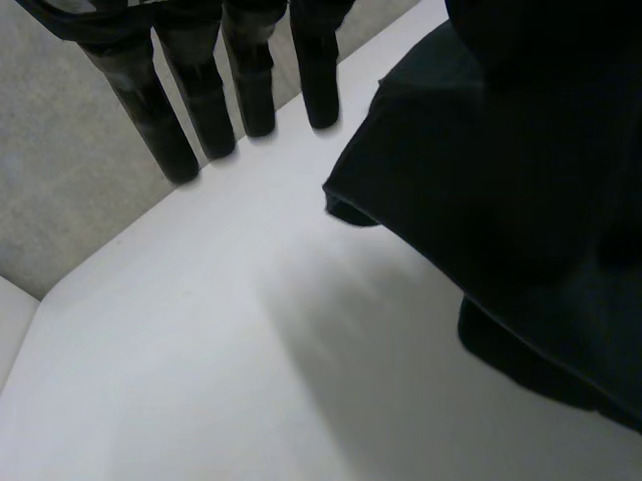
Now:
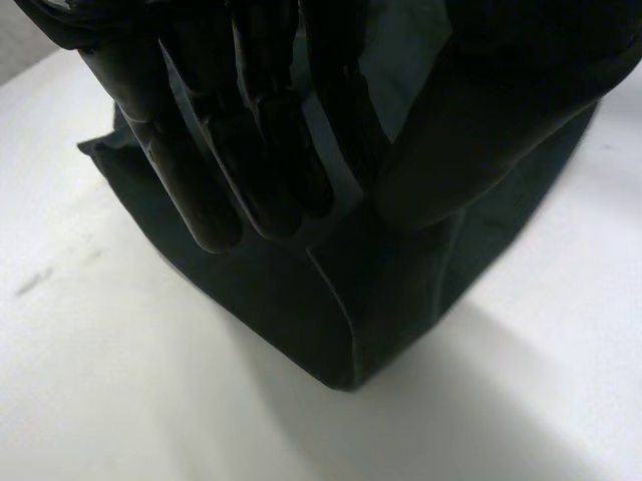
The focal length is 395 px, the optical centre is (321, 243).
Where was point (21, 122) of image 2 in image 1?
[182, 249]
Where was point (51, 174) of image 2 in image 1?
[217, 340]
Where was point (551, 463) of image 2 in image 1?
out of view
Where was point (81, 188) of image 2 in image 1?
[256, 379]
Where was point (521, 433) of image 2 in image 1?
out of view
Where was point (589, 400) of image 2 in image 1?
out of view
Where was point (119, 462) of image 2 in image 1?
out of view
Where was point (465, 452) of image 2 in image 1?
out of view
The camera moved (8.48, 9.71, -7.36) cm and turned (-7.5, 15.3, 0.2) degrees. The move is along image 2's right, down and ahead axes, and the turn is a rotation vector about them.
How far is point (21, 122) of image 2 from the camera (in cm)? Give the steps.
Match in image 1: (182, 249)
Lens distortion: small
Without the rotation = (182, 249) rotated by (7.5, -15.3, -0.2) degrees = (46, 195)
Shift in y = 195 - 122 = 73 px
Pixels from centre = 195 - 243 = -48 px
Depth = (focal length * move down - pixels from centre * move ahead) / shift = (395 * 9.71 - (-48) * (-7.36)) / 73 = (3835.45 - 353.28) / 73 = 3482.17 / 73 = 47.7 cm
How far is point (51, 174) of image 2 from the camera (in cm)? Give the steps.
Match in image 1: (217, 340)
Lens distortion: small
Without the rotation = (217, 340) rotated by (7.5, -15.3, -0.2) degrees = (97, 295)
Shift in y = 295 - 174 = 121 px
Pixels from centre = 295 - 243 = 52 px
Depth = (focal length * move down - pixels from centre * move ahead) / shift = (395 * 9.71 - 52 * (-7.36)) / 121 = (3835.45 - (-382.72)) / 121 = 4218.17 / 121 = 34.9 cm
